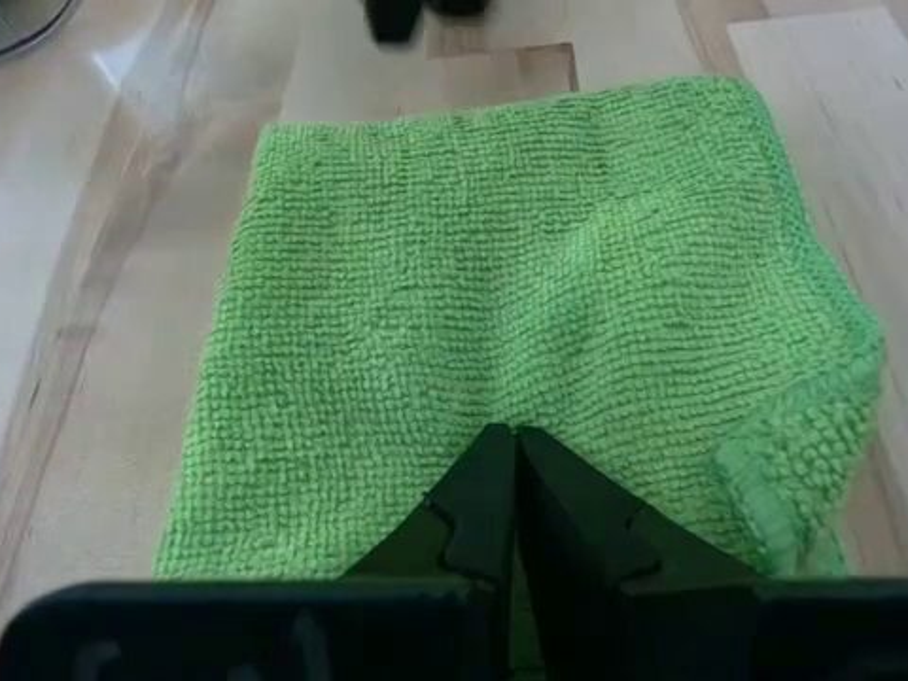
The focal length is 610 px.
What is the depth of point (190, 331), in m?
0.14
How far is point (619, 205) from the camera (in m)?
0.13
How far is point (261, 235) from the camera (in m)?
0.13
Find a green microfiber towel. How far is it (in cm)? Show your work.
Location: (540, 263)
Endpoints: (215, 328), (877, 325)
Span in the image = sqrt((877 - 215)^2 + (328 - 325)^2) = 662 px
True span: about 12.3 cm
Depth = focal length * true span / span in the image = 610 * 12.3 / 662 = 11.3 cm
